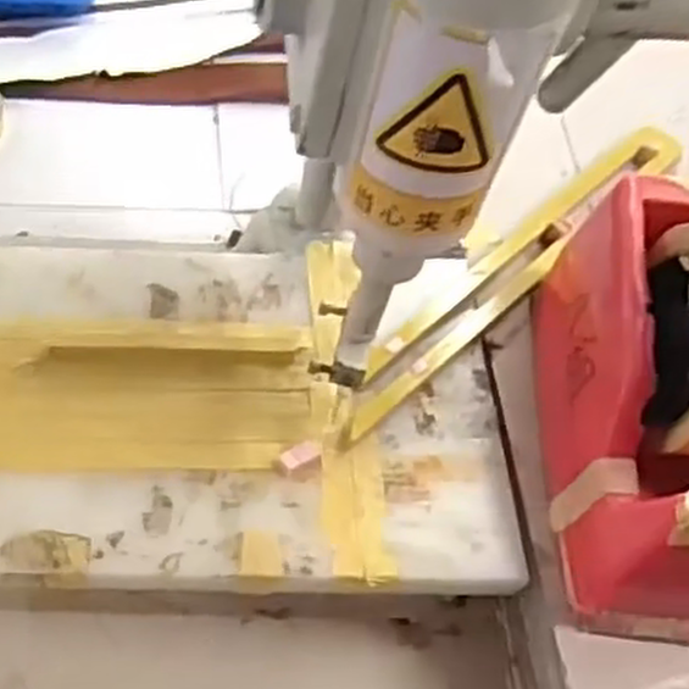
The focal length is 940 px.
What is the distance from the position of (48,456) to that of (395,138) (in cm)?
22.9

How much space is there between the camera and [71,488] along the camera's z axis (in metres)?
0.44

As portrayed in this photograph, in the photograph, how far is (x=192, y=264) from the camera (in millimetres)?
536

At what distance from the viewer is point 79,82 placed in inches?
26.56

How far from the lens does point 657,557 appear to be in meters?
0.42

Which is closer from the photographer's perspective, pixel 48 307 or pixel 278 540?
pixel 278 540

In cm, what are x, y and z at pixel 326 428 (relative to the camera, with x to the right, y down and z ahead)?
(-1.1, 4.3, 48.0)

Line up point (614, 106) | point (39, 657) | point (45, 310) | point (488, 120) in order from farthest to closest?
point (614, 106), point (45, 310), point (39, 657), point (488, 120)

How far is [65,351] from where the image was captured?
477 millimetres

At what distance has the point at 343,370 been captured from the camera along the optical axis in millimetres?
453

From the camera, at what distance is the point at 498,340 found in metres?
0.54

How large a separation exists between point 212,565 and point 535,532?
0.16 meters

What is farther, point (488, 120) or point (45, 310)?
point (45, 310)

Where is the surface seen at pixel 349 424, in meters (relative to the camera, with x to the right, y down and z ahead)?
(0.001, 0.042, 0.483)

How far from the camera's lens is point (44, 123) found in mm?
652

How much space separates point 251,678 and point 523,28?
323mm

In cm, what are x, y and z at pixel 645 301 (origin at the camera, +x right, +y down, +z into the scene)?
(13.1, -1.6, 45.7)

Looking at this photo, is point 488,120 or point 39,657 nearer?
point 488,120

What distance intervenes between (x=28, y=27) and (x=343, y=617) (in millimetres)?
487

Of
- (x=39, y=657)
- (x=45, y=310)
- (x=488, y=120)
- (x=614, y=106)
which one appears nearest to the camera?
(x=488, y=120)

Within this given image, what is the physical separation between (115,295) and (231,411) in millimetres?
97

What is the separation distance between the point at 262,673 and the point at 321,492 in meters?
0.10

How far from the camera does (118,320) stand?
499mm
